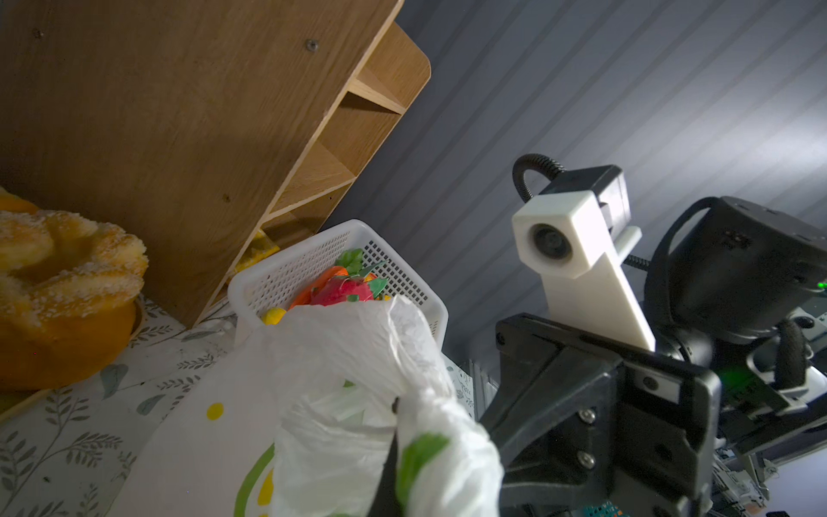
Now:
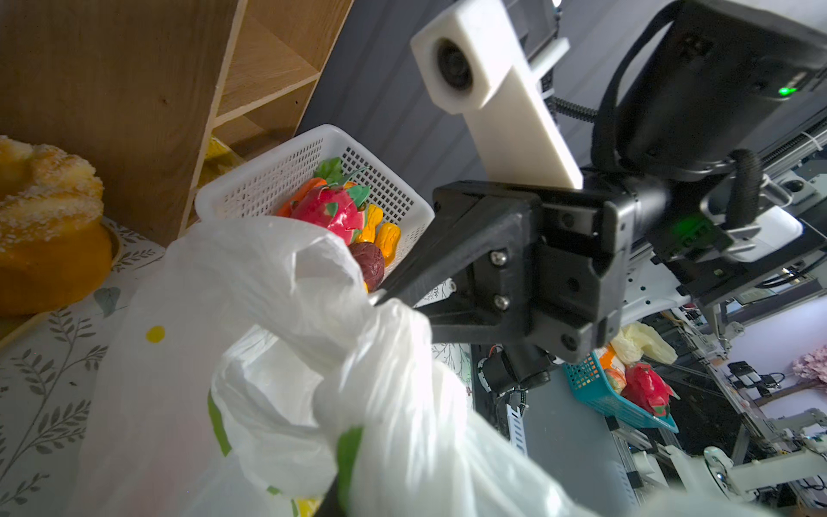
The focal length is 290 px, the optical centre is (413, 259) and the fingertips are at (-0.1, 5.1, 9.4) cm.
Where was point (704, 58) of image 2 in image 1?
[745, 250]
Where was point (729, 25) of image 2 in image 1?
[762, 229]
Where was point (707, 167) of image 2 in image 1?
[756, 334]
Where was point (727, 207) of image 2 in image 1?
[774, 368]
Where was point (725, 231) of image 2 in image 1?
[777, 391]
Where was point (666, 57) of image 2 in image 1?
[708, 239]
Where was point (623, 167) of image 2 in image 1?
[675, 322]
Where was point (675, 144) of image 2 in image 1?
[724, 312]
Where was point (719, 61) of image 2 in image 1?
[758, 254]
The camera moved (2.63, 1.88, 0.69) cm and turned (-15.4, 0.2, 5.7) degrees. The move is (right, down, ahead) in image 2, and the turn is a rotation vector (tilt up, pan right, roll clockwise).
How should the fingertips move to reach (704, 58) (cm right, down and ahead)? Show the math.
In image 1: (745, 250)
Lens distortion: small, but non-square pixels can throw off triangulation
Estimated depth ≈ 12.1 cm
Right of the camera ≈ 12.2 cm
Down from the camera ≈ -7.8 cm
From the fingertips = (right, down, depth) - fingertips = (12.2, -7.8, 12.1) - (-0.1, 5.1, 9.4) = (12.3, -12.9, 2.7) cm
Between the fingers? no
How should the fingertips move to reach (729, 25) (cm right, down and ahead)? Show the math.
In image 1: (762, 229)
Lens distortion: small, but non-square pixels can throw off triangulation
Estimated depth ≈ 11.3 cm
Right of the camera ≈ 12.3 cm
Down from the camera ≈ -8.6 cm
From the fingertips = (right, down, depth) - fingertips = (12.3, -8.6, 11.3) - (-0.1, 5.1, 9.4) = (12.4, -13.7, 1.9) cm
Between the fingers? no
